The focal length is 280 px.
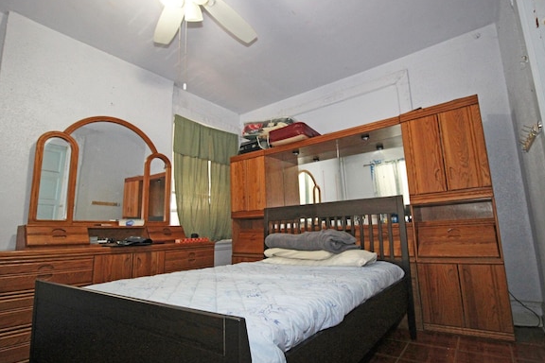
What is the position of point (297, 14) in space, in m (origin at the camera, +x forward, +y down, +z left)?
(2.38, -1.38, -0.21)

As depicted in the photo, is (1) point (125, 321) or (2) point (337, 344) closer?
(1) point (125, 321)

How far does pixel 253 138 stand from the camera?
3.57 meters

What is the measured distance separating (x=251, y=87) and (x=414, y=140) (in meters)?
2.01

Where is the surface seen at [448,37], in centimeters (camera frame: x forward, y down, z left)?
(277, -139, -169)

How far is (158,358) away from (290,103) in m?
3.49

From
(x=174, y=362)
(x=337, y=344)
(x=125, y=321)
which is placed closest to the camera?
(x=174, y=362)

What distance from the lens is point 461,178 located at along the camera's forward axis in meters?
2.20

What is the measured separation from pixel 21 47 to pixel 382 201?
323 centimetres

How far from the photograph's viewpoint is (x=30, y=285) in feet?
5.83

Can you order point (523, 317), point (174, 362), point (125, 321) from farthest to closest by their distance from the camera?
point (523, 317), point (125, 321), point (174, 362)

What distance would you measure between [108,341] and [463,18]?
11.0ft

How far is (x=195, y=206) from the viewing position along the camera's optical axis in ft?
11.1

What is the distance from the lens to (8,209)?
215cm

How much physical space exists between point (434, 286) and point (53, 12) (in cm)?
373

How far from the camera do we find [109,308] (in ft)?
3.05

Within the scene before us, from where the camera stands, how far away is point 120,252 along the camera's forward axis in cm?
224

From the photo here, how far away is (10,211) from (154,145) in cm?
137

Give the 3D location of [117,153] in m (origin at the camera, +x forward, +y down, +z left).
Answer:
(2.81, -0.27, 1.54)

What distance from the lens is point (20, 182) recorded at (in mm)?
2217

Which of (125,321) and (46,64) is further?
(46,64)

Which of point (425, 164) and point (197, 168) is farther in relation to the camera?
point (197, 168)

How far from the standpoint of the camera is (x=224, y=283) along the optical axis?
1.43 m
